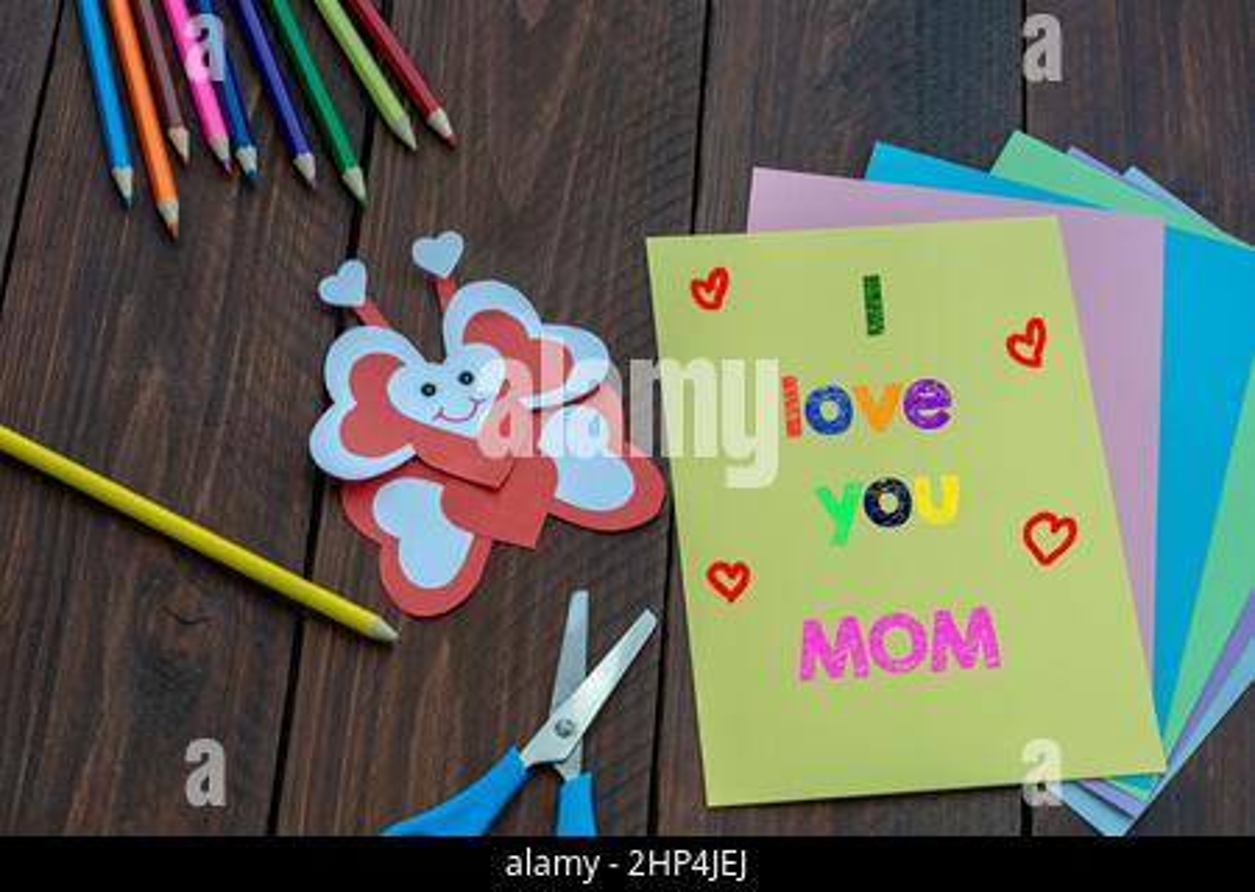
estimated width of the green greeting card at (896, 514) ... 15.4 cm
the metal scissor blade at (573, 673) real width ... 1.1 cm
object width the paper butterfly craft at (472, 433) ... 13.6 cm
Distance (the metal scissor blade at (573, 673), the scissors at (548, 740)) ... 2.6 cm
